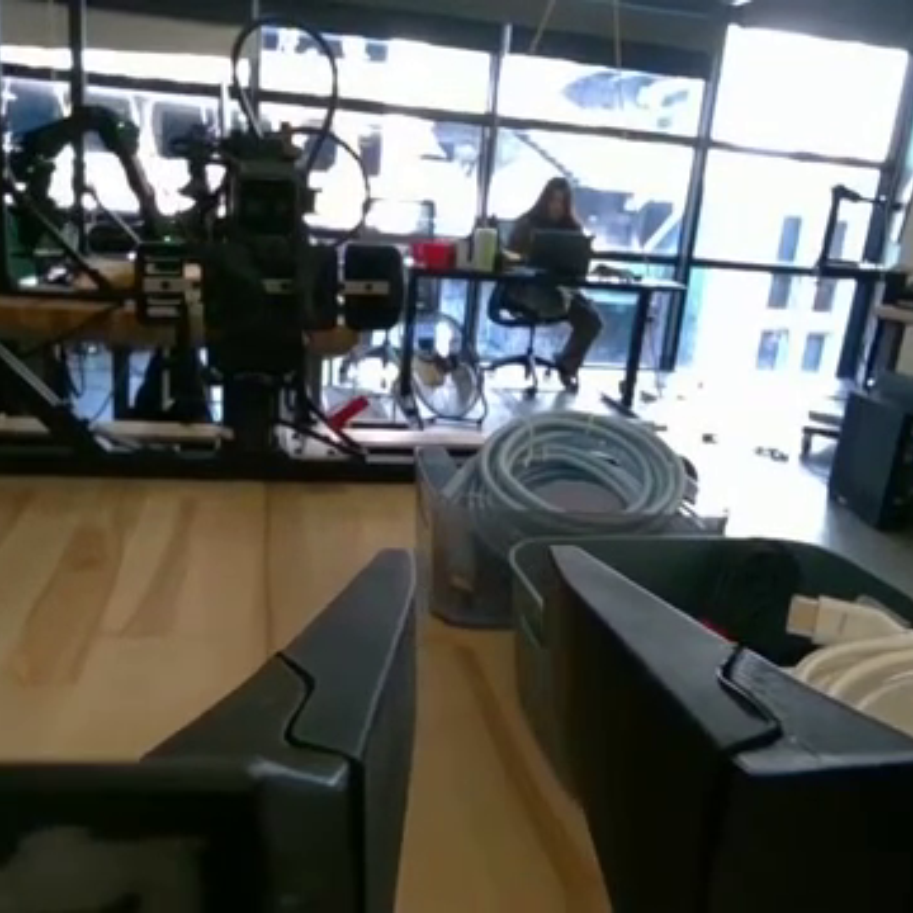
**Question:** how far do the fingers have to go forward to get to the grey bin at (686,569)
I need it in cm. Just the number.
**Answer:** 32.5

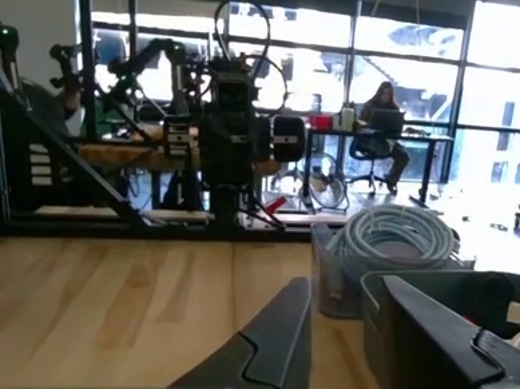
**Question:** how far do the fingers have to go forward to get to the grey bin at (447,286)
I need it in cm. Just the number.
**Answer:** 32.5

